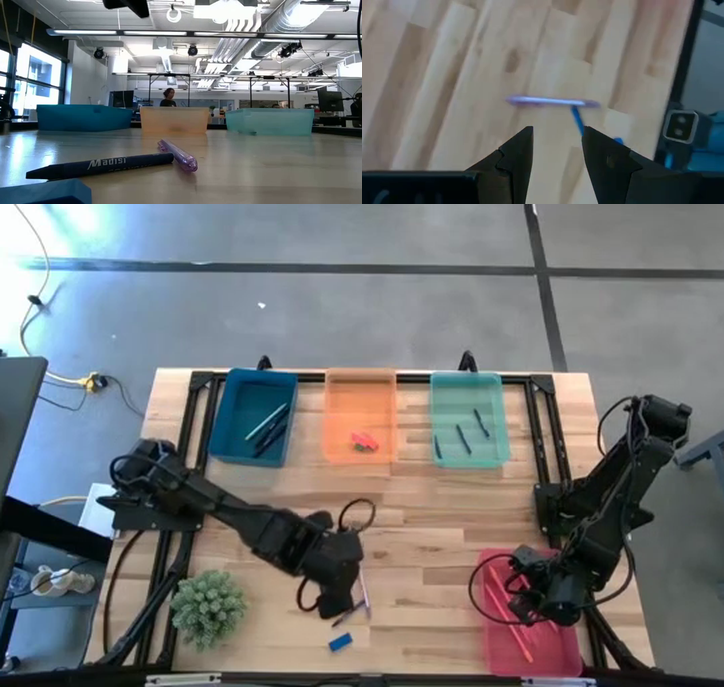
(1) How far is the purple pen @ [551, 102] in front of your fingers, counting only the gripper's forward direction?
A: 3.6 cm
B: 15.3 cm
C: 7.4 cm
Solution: B: 15.3 cm
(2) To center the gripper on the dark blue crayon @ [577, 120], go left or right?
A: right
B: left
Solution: A: right
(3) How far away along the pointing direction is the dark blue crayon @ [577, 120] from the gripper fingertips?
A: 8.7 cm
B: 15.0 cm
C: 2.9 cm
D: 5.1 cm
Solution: B: 15.0 cm
